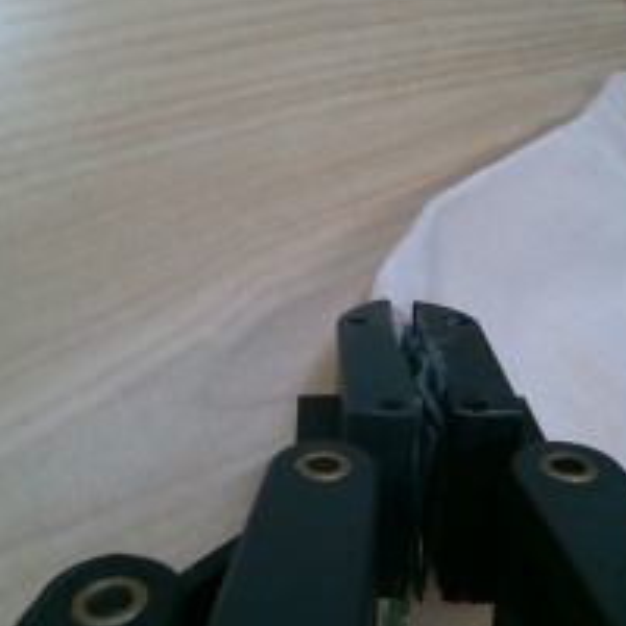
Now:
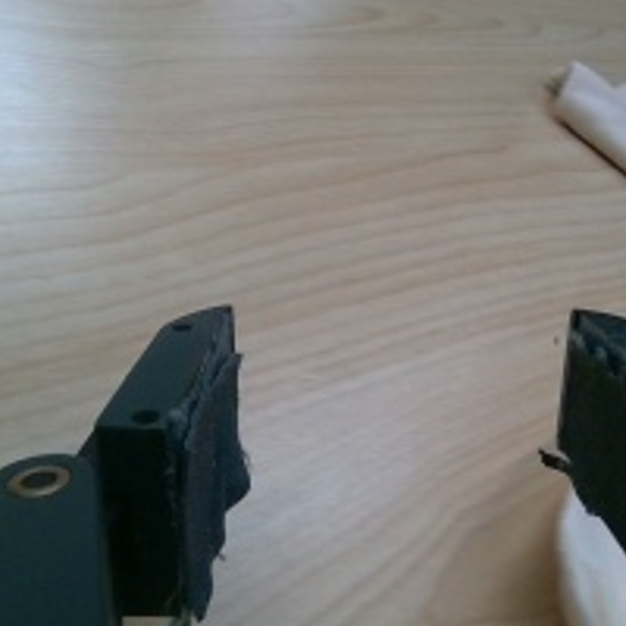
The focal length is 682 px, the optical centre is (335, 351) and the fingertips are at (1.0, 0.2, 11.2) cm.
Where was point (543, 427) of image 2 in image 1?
[384, 198]
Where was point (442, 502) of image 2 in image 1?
[246, 276]
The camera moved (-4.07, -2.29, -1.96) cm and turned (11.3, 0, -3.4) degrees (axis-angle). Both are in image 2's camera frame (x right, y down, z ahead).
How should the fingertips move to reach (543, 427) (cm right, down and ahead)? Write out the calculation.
Match in image 1: (384, 198)
Lens distortion: small
Without the rotation = (384, 198) rotated by (-11.3, 0, 3.4) degrees = (388, 338)
Disparity in x = 388 - 543 = -155 px
Pixels from centre = 388 - 335 = 53 px
Depth = (focal length * move right - pixels from centre * move ahead) / disparity = (682 * (-4.07) - 53 * (-1.96)) / (-155) = (-2775.74 - (-103.88)) / (-155) = -2671.86 / (-155) = 17.2 cm
Right of the camera = (x - centre x) * depth / focal length = (543 - 335) * 17.2 / 682 = 5.2 cm
Down from the camera = (y - centre y) * depth / focal length = (427 - 351) * 17.2 / 682 = 1.9 cm
From the fingertips = (right, down, depth) - fingertips = (5.2, 1.9, 17.2) - (1.0, 0.2, 11.2) = (4.2, 1.7, 6.0) cm
Is that point where the fingertips would close? no
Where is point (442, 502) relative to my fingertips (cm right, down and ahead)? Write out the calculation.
Match in image 1: (246, 276)
Lens distortion: small
Without the rotation = (246, 276) rotated by (-11.3, 0, 3.4) degrees = (247, 406)
Disparity in x = 247 - 442 = -195 px
Pixels from centre = 247 - 335 = -88 px
Depth = (focal length * move right - pixels from centre * move ahead) / disparity = (682 * (-4.07) - (-88) * (-1.96)) / (-195) = (-2775.74 - 172.48) / (-195) = -2948.22 / (-195) = 15.1 cm
Right of the camera = (x - centre x) * depth / focal length = (442 - 335) * 15.1 / 682 = 2.4 cm
Down from the camera = (y - centre y) * depth / focal length = (502 - 351) * 15.1 / 682 = 3.3 cm
From the fingertips = (right, down, depth) - fingertips = (2.4, 3.3, 15.1) - (1.0, 0.2, 11.2) = (1.4, 3.1, 3.9) cm
Is that point where the fingertips would close? no
